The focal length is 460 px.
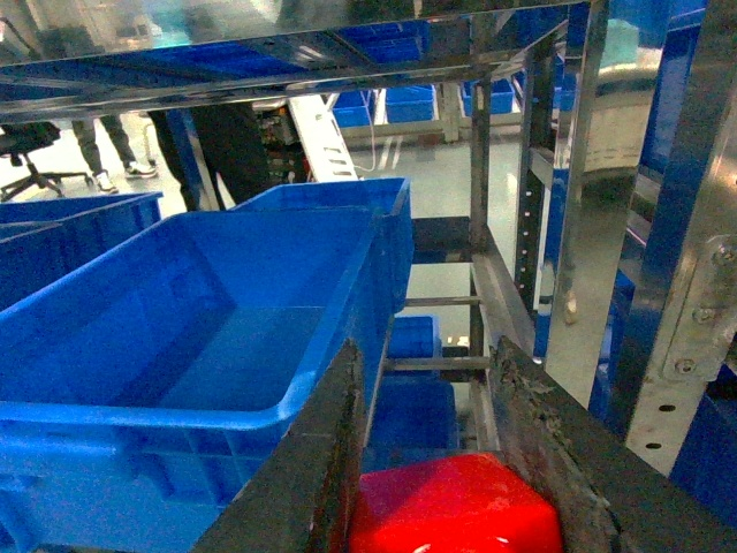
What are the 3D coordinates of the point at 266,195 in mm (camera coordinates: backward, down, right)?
(-1039, -203, -246)

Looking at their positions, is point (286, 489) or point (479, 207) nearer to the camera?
point (286, 489)

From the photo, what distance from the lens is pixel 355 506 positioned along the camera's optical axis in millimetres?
78

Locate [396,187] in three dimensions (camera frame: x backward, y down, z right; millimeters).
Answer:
(-1074, -229, 48)

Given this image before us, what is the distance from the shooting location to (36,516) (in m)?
0.368

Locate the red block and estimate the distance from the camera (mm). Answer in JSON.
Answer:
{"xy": [455, 508], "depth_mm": 72}

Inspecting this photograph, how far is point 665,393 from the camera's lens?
38.3 centimetres

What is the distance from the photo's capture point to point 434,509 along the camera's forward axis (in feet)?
0.239

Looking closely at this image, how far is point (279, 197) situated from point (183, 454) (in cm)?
87.3

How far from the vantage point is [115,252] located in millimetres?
570

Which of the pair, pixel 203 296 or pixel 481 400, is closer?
pixel 203 296

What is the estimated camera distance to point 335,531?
6.6 cm

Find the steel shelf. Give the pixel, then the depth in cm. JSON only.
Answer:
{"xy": [576, 230], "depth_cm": 28.0}

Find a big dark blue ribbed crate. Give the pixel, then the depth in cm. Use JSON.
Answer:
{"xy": [173, 334], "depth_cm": 68.5}

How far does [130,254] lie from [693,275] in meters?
0.610

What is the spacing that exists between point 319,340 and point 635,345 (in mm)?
264

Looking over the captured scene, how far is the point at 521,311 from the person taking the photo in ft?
2.314

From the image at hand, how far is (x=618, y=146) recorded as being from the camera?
24.8cm

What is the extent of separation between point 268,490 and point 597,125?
0.823 ft

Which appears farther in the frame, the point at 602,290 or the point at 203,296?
the point at 203,296
